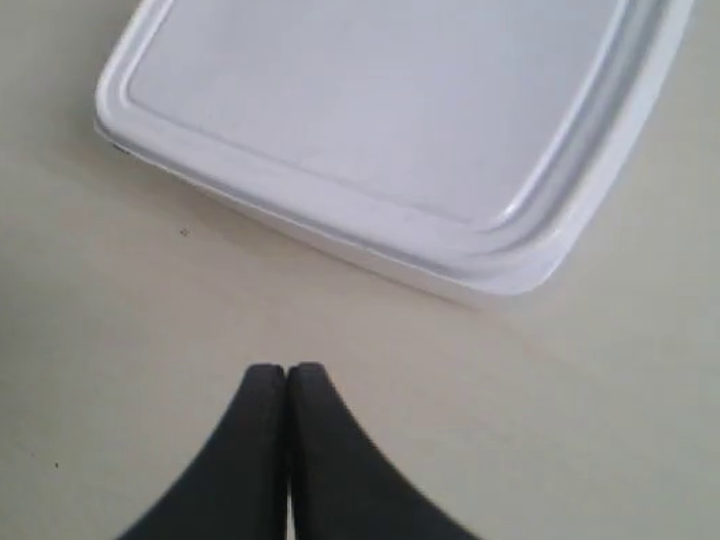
### My fingers need to get to the container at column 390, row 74. Left or right, up or down, forward or back, by how much each? Round it.
right 2 in; up 1 in; forward 7 in

